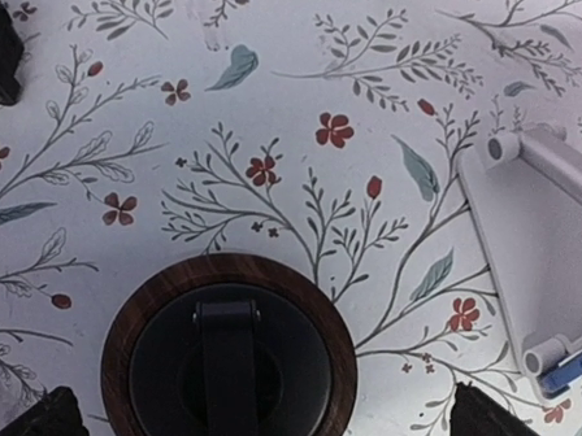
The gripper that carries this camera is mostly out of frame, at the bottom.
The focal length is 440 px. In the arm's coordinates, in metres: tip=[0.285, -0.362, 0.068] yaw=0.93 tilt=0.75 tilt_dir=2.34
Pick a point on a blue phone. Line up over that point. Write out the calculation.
Blue phone: at (561, 374)
Going straight down, the gripper lands at: (249, 393)
Offset right in the image ≈ 0.116 m
Offset up in the image ≈ -0.006 m, after correcting for the viewing angle (in raw pixels, the point is above the landing spot)
Image right, in the arm's axes = (cos(yaw), sin(yaw)) = (cos(0.93), sin(0.93)) = (0.598, 0.802)
Image up, in the arm's axes = (-sin(yaw), cos(yaw)) = (-0.802, 0.598)
Move = offset right × image right + offset up × image up = 0.116 × (0.598, 0.802) + (-0.006) × (-0.802, 0.598) = (0.074, 0.089) m
Goal = tip + move = (0.285, -0.362) + (0.074, 0.089) = (0.359, -0.273) m
Length of the move = √(0.074² + 0.089²) = 0.116 m
Lined up before the move (within 0.02 m)? 0.116 ≥ 0.02, so no
